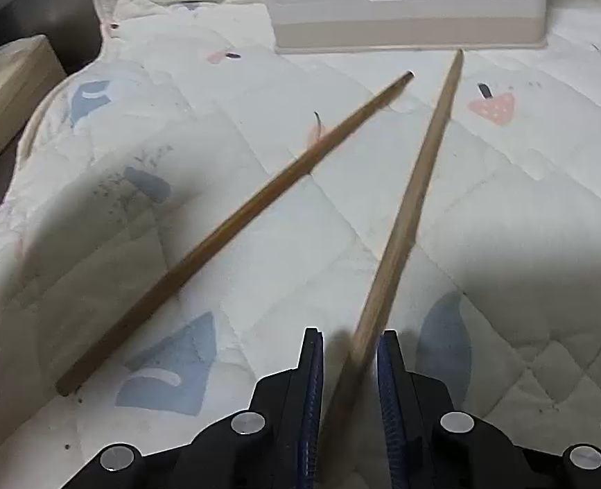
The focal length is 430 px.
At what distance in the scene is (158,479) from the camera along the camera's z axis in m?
0.070

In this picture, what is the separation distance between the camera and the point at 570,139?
16.8 centimetres

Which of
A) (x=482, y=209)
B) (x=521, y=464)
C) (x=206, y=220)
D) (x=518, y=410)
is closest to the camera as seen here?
(x=521, y=464)

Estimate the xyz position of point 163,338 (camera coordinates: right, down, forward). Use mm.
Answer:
(-54, 36, 158)

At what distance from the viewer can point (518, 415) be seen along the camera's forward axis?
0.350ft

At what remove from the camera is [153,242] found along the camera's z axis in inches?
7.57

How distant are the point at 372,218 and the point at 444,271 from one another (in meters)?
0.039

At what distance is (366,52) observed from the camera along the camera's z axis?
0.845 ft

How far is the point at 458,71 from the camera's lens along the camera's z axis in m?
0.218

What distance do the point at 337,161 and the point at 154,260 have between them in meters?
0.095

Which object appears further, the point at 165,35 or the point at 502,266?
the point at 165,35

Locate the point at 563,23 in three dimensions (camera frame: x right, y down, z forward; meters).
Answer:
(0.190, -0.164, 0.239)

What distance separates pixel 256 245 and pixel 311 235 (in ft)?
0.076

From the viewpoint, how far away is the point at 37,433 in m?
0.141

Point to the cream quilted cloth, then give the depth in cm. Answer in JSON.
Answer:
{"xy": [590, 152], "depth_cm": 16.1}

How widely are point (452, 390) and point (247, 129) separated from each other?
0.570 feet

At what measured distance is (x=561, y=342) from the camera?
0.115m

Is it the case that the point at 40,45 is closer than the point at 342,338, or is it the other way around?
the point at 342,338
